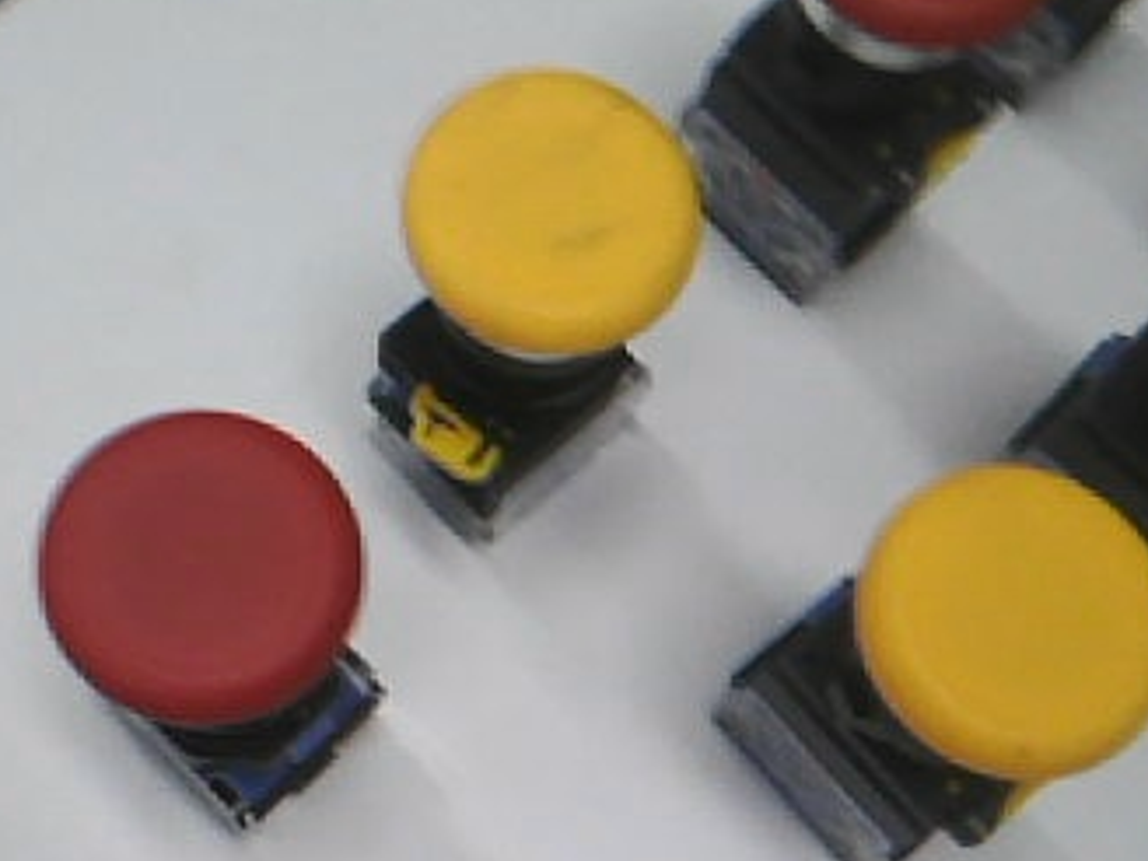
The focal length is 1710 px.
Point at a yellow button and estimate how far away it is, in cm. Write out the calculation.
Position in the image: (547, 190)
Endpoints: (449, 111), (655, 317)
Apparent span = √((655 − 449)² + (317 − 111)²) = 291 px
True span ≈ 3.7 cm
Depth = focal length × true span / apparent span = 1710 × 3.7 / 291 = 21.7 cm
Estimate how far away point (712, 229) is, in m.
0.301
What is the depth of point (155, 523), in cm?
20.2
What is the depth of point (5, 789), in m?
0.266
